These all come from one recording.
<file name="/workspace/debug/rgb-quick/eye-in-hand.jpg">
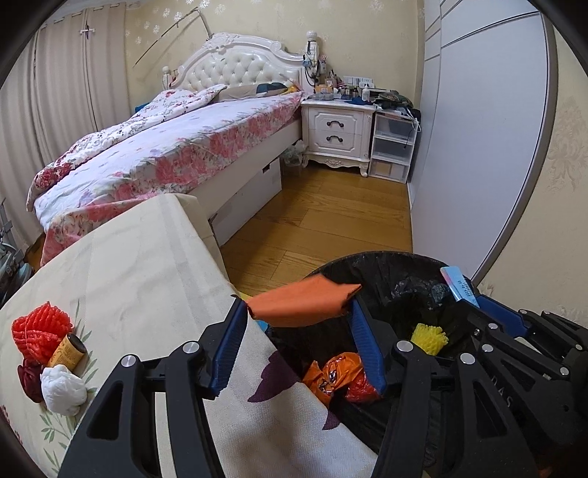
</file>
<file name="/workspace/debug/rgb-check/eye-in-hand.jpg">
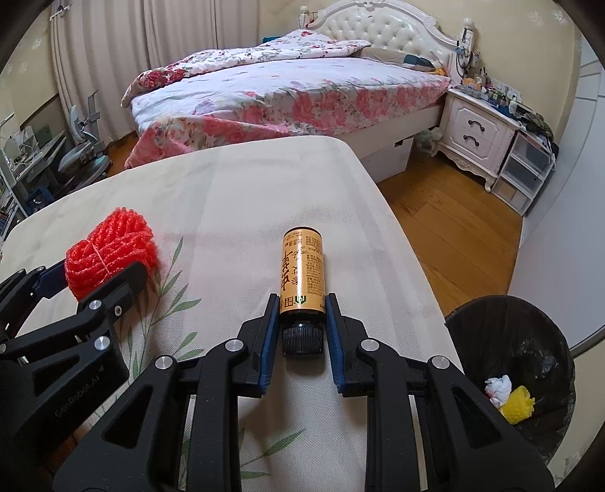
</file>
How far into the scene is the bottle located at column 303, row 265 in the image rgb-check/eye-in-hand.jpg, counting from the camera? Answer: The camera is 12 cm from the bottle located at column 303, row 265 in the image rgb-check/eye-in-hand.jpg.
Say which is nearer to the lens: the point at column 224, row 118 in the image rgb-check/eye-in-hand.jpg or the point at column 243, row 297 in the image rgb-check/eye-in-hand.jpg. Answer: Going with the point at column 243, row 297 in the image rgb-check/eye-in-hand.jpg.
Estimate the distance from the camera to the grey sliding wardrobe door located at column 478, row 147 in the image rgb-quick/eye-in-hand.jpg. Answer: The grey sliding wardrobe door located at column 478, row 147 in the image rgb-quick/eye-in-hand.jpg sits about 41 cm away.
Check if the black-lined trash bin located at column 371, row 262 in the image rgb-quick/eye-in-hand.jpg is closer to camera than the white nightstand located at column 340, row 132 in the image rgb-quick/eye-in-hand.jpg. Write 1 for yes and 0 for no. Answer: 1
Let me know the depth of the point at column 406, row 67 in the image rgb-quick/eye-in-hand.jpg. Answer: About 125 cm from the camera.
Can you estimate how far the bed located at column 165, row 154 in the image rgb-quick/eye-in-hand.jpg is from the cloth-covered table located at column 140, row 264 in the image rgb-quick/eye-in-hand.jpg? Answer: 57 cm
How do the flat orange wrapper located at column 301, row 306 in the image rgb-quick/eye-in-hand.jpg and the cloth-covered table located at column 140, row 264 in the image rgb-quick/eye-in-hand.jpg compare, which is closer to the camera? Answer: The flat orange wrapper, by the look of it.
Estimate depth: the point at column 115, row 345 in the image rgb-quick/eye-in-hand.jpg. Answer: It's 13 cm away.
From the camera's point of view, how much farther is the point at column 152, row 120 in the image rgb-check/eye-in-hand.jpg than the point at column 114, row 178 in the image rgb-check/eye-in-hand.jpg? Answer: The point at column 152, row 120 in the image rgb-check/eye-in-hand.jpg is farther by 23 cm.
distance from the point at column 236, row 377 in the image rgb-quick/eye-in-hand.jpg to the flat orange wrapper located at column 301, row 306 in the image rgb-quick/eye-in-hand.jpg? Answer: About 7 cm.
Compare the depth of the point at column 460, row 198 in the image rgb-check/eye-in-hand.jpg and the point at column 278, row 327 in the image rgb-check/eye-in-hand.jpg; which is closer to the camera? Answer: The closer one is the point at column 278, row 327 in the image rgb-check/eye-in-hand.jpg.
